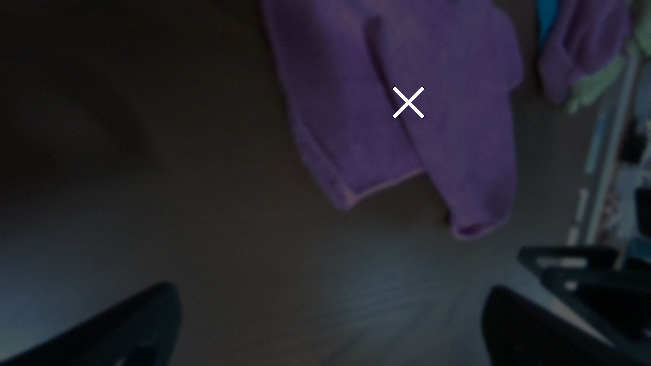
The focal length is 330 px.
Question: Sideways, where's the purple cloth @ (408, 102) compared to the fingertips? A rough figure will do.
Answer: right: 2 in

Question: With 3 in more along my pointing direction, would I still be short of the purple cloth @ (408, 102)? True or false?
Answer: true

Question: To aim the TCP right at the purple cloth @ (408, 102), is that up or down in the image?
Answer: up

